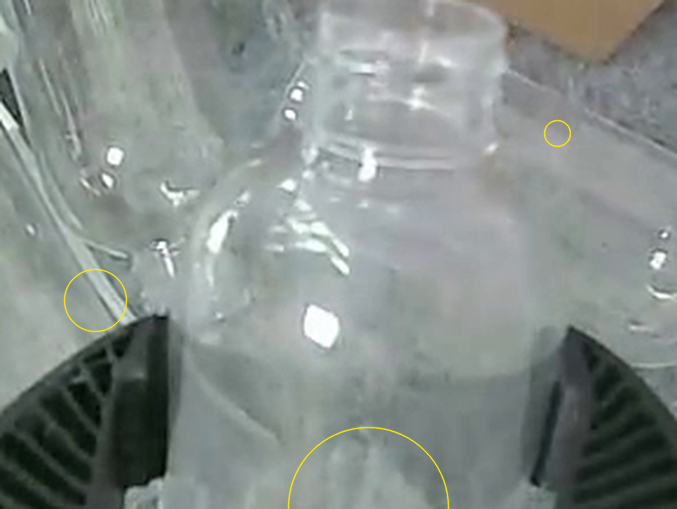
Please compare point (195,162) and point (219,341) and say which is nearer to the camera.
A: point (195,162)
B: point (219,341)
B
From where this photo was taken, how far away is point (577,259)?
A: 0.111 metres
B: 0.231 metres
B
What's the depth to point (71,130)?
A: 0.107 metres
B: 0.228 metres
B
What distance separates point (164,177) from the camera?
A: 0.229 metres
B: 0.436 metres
A
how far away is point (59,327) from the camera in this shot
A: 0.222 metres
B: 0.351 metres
A
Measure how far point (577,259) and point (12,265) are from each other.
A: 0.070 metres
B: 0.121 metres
B
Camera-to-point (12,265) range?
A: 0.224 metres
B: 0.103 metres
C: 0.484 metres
A
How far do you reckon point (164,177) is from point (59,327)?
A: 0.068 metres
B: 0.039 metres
B
